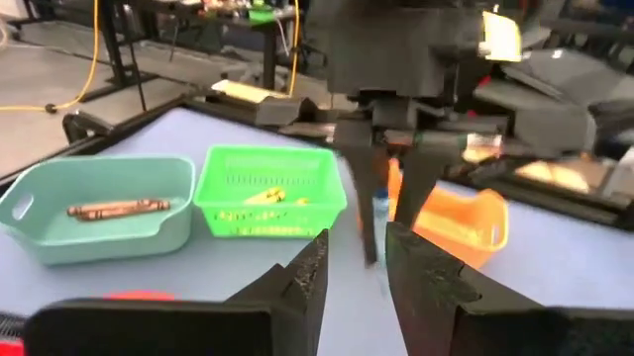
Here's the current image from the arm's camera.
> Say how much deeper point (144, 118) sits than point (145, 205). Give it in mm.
Relative to the camera, point (144, 118) is deeper than point (145, 205) by 156 mm.
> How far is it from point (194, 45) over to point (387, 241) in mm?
In the real scene, point (194, 45) and point (387, 241) are separated by 3848 mm, point to point.
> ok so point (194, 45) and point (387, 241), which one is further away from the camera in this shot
Of point (194, 45) and point (387, 241), the one with the larger depth is point (194, 45).
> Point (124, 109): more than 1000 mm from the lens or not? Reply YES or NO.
YES.
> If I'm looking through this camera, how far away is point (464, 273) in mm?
In camera coordinates, point (464, 273) has a depth of 69 mm.
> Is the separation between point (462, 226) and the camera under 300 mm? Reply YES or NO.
NO.
